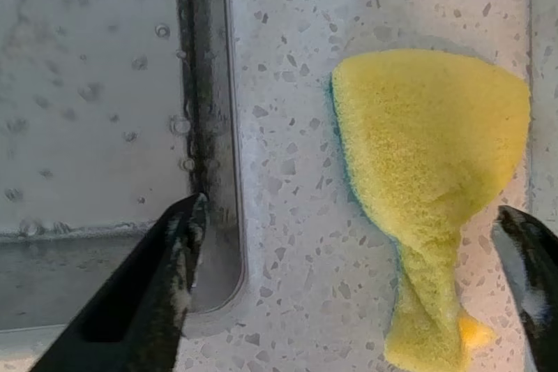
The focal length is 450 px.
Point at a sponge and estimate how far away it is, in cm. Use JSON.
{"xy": [432, 170], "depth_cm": 13.4}
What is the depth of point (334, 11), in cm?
13.9
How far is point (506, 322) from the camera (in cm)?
15.6
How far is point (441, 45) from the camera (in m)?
0.14
